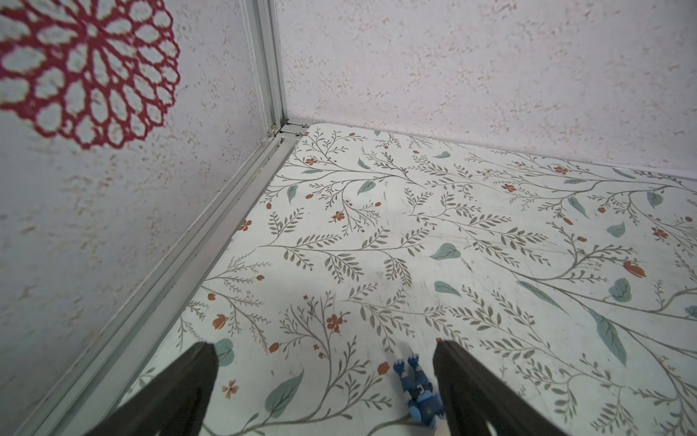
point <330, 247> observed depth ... 253 millimeters
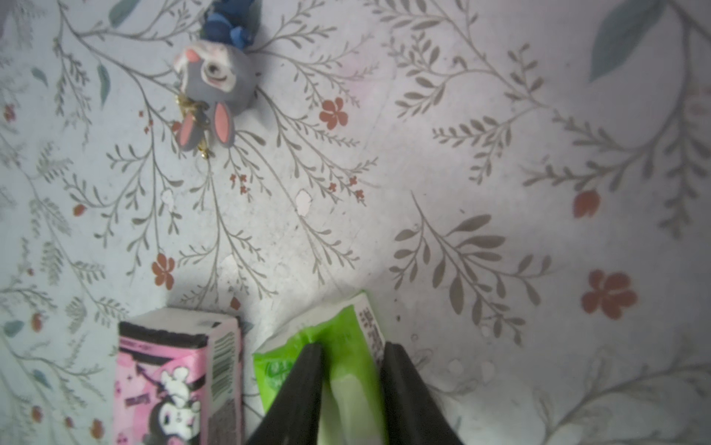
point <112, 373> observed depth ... 150 millimeters
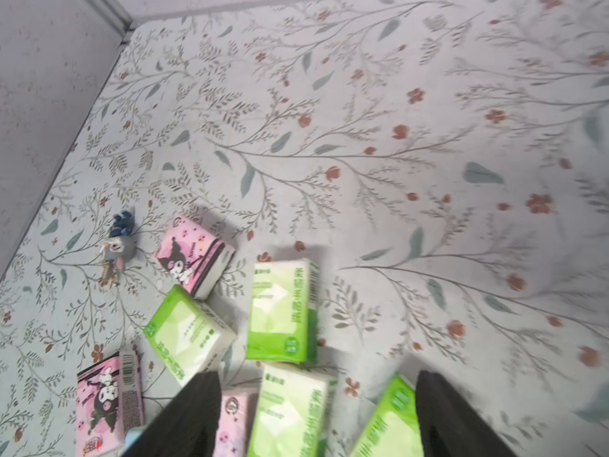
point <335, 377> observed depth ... 243 millimeters
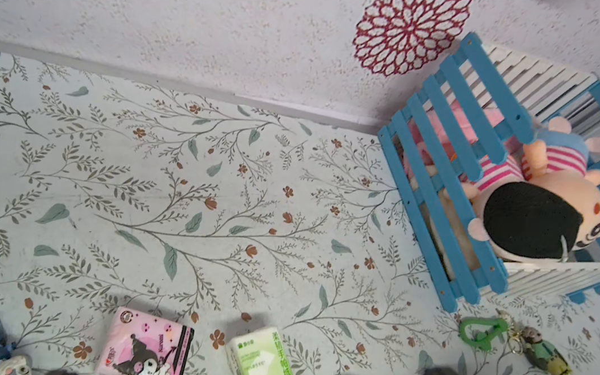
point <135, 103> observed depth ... 494 millimeters
